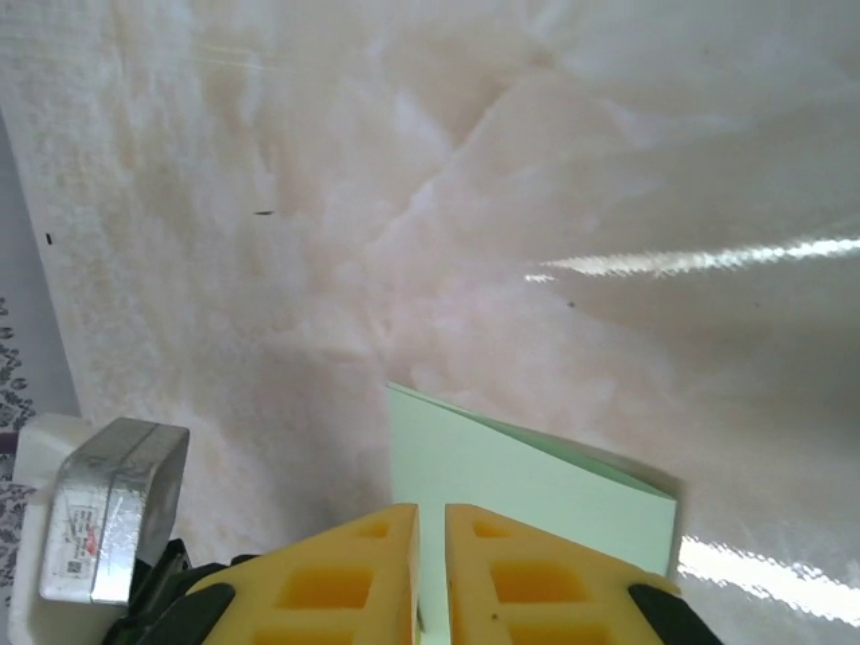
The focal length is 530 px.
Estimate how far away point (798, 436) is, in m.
0.09
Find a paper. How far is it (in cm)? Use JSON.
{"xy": [538, 491], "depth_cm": 13.3}
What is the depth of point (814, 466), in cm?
9.0
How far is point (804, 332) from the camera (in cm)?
8.7
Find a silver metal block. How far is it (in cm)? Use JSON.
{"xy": [106, 518], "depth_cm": 13.0}
